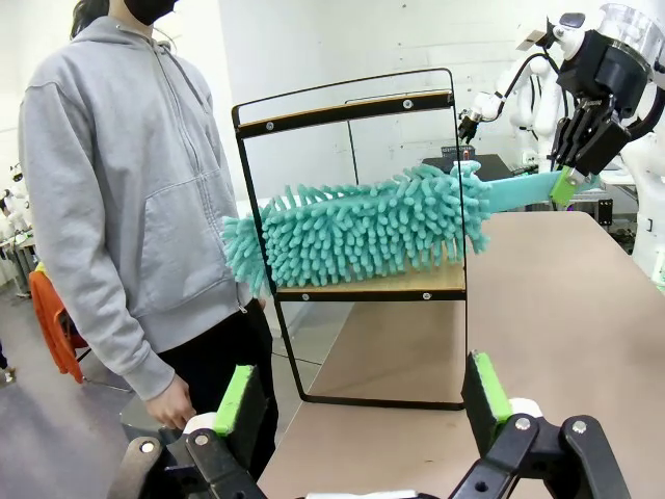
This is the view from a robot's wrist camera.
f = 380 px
the grey hoodie at [125, 208] vs the shelf at [343, 109] nearer: the shelf
larger camera distance the spot at [127, 125] or the teal fluffy duster at [364, 233]: the spot at [127, 125]
depth to the spot at [268, 234]: 38 centimeters
lens-to-spot at [301, 299] distance: 40 centimeters
depth to the spot at [629, 83]: 25 centimeters
estimated 3D distance, the shelf at [343, 109] to the spot at [18, 294]: 510 centimeters
how much farther the spot at [18, 294] is than the spot at [569, 400]: 313 centimeters
3D dist the grey hoodie at [125, 208] to the teal fluffy duster at [364, 233]: 39 centimeters
